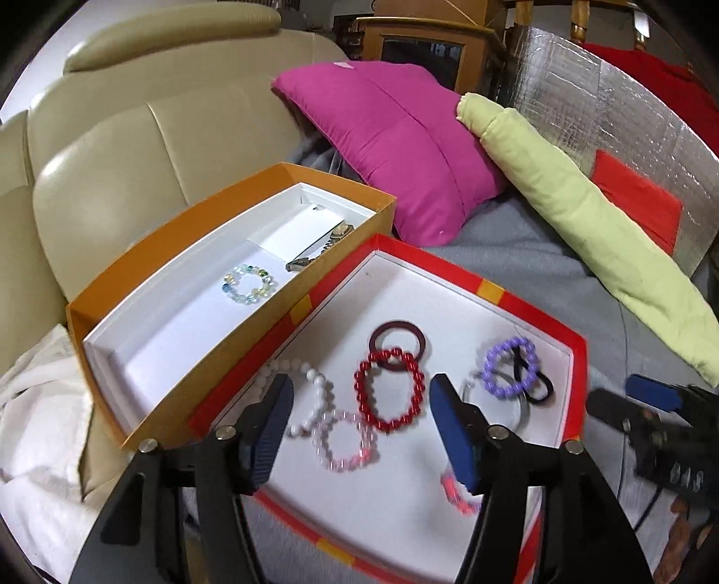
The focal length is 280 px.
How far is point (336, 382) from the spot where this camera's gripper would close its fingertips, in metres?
0.088

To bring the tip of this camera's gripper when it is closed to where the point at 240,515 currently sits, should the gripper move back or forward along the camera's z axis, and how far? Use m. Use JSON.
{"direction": "back", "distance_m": 0.085}

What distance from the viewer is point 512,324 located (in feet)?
0.841

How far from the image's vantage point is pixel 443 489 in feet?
0.518

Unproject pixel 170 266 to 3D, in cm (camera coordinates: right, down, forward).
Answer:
(-19.5, -4.3, 23.4)

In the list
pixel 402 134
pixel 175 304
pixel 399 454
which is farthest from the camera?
pixel 402 134

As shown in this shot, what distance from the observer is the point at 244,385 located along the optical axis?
0.667 ft

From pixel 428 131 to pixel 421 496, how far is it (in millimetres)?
424

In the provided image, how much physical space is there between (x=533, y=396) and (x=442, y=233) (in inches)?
9.08

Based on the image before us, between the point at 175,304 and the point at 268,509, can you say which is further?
the point at 175,304

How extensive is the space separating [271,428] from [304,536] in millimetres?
101

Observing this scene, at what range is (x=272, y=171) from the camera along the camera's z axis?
0.352m

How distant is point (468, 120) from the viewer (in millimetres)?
334

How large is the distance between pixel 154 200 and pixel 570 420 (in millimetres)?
522

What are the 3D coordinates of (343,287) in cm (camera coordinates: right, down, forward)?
(-1.5, -2.1, 27.8)

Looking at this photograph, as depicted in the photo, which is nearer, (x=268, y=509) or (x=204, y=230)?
(x=268, y=509)

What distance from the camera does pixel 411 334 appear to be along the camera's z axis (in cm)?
24.4

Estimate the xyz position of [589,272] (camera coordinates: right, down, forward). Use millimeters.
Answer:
(405, -64, 357)

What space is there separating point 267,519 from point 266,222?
0.323 m

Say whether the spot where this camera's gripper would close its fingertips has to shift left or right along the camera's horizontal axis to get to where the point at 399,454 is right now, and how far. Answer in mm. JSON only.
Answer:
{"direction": "right", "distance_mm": 29}

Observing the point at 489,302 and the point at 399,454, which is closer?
the point at 399,454

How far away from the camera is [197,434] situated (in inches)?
6.50

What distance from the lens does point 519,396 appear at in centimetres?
20.1

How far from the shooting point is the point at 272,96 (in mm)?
357

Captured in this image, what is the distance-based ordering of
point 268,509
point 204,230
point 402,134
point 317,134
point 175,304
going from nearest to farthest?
point 268,509
point 175,304
point 204,230
point 402,134
point 317,134

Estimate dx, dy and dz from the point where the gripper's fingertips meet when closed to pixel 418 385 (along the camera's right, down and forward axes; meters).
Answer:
(0.046, 0.025, 0.075)

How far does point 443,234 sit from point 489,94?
0.770 meters
